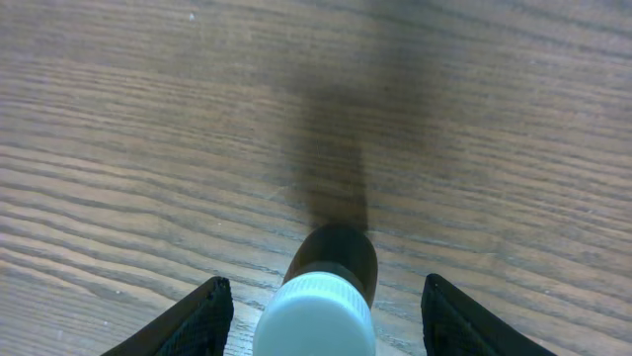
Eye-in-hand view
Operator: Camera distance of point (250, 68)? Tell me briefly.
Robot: Around 20.0 cm.
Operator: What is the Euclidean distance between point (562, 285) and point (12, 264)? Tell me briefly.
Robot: approx 33.1 cm
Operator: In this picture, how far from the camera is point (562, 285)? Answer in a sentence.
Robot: The depth is 17.4 cm.
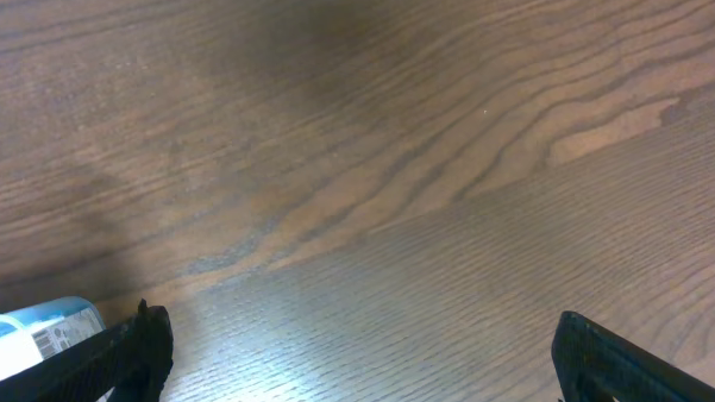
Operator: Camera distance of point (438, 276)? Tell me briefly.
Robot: Around 27.8 cm.
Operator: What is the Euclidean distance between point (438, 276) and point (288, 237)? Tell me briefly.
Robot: approx 11.1 cm
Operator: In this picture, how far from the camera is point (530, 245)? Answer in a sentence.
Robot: The depth is 28.5 cm.
